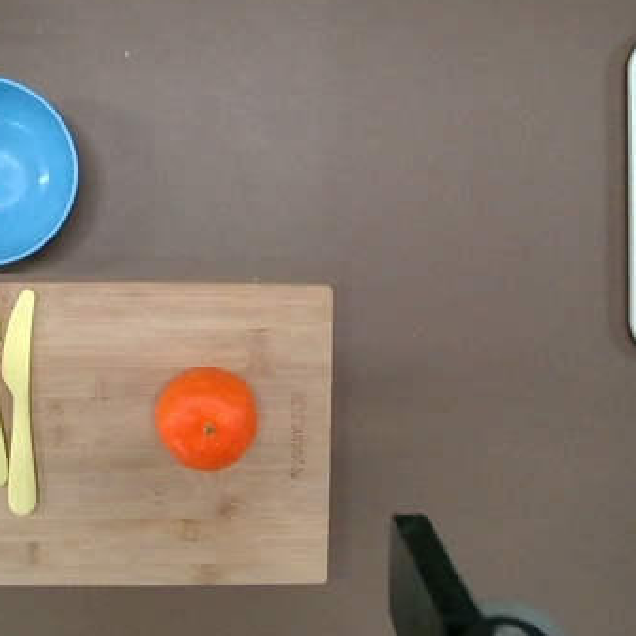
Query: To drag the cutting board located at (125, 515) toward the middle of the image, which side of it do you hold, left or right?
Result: Right.
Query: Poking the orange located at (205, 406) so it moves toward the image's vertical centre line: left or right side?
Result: Left.
